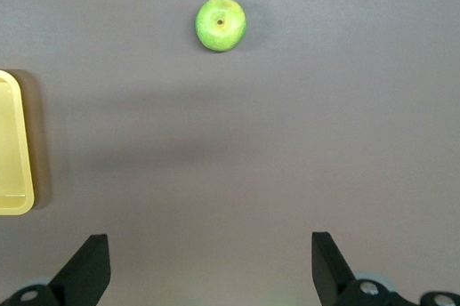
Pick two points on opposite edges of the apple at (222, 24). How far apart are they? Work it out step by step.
Real size ≈ 7.6 cm
Endpoints: (195, 24), (246, 24)
Size in the image = 246 − 195 = 51 px
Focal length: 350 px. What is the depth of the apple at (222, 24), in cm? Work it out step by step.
Depth = focal length × real size ÷ size in the image = 350 × 7.6 ÷ 51 = 52.2 cm
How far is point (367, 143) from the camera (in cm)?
61.1
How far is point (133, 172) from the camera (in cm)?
63.2
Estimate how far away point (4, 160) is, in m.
0.628
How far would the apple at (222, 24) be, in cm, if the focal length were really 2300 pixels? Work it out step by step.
Depth = focal length × real size ÷ size in the image = 2300 × 7.6 ÷ 51 = 342.7 cm
